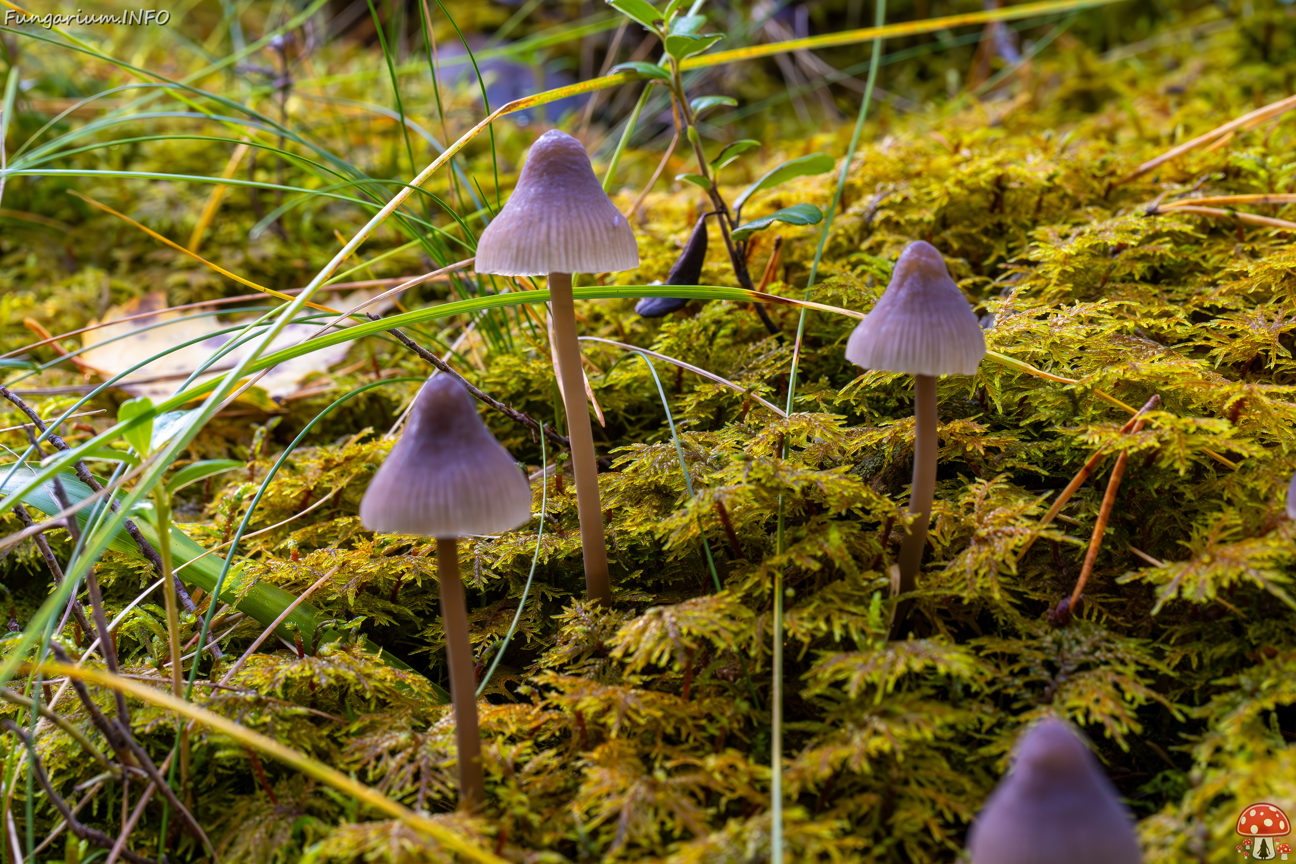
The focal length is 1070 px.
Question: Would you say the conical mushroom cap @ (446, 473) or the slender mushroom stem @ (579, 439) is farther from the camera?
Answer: The slender mushroom stem

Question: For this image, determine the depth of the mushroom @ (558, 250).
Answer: 11.5cm

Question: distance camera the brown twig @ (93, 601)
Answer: 10.8cm

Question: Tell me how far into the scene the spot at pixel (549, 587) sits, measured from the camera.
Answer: 13.4cm

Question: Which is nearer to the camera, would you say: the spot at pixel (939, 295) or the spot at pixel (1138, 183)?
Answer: The spot at pixel (939, 295)

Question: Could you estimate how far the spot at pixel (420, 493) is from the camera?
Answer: 9.8cm

